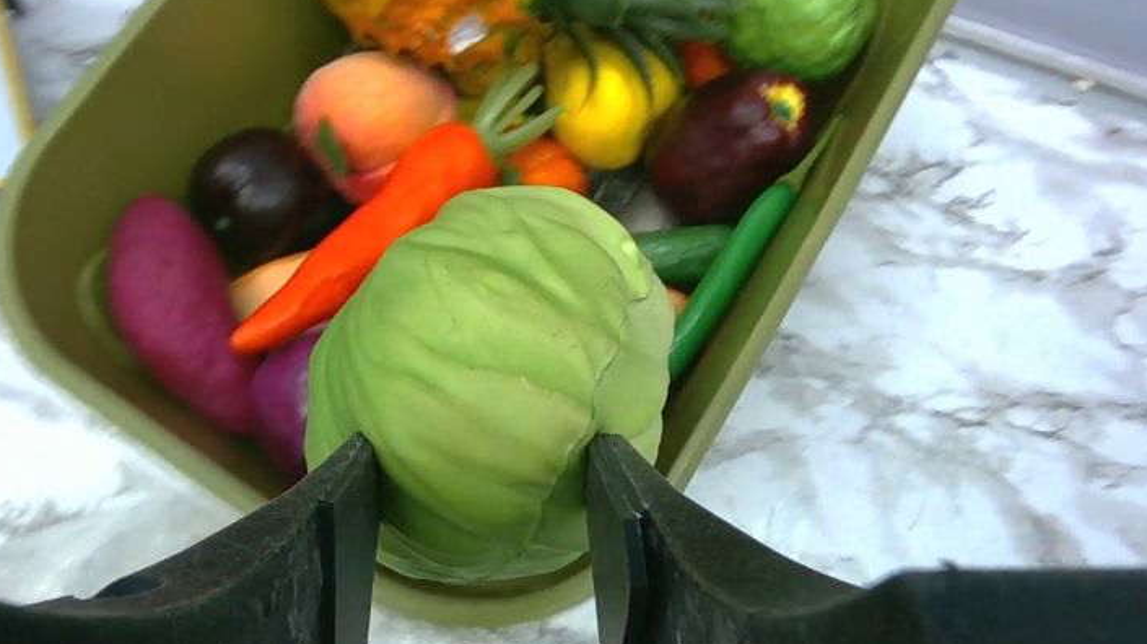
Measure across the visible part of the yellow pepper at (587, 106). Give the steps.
Actual size ≈ 5.2 cm
Edge pixels: (563, 143), (624, 53)
Apparent size = √((624 − 563)² + (143 − 53)²) = 109 px
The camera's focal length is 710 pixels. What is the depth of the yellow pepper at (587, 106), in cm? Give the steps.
Distance from the camera = focal length × actual size ÷ apparent size = 710 × 5.2 ÷ 109 = 33.9 cm
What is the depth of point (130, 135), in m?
0.298
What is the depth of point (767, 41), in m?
0.324
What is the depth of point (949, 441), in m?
0.401
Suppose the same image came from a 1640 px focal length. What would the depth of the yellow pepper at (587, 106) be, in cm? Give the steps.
Distance from the camera = focal length × actual size ÷ apparent size = 1640 × 5.2 ÷ 109 = 78.2 cm
